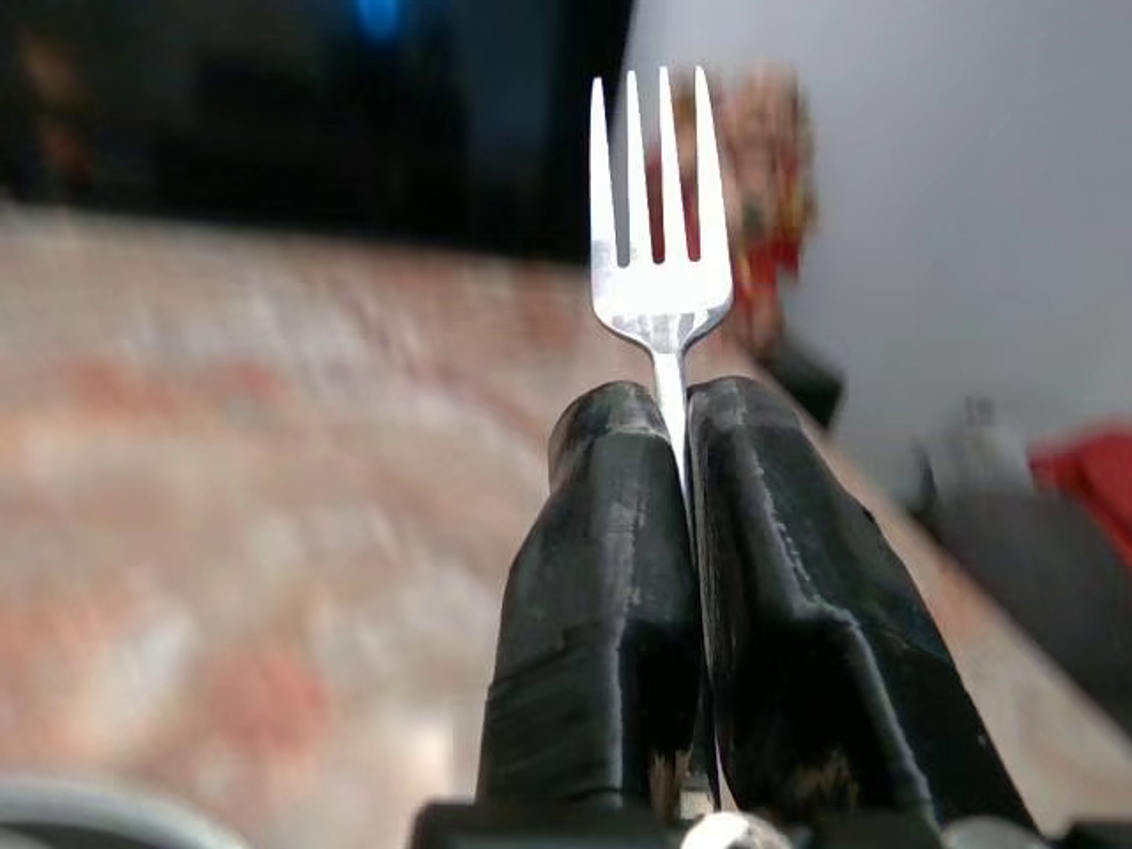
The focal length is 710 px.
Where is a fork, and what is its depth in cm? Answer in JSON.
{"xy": [665, 305], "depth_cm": 11.4}
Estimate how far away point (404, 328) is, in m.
0.621
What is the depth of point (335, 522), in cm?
35.5
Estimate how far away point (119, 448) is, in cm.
38.3
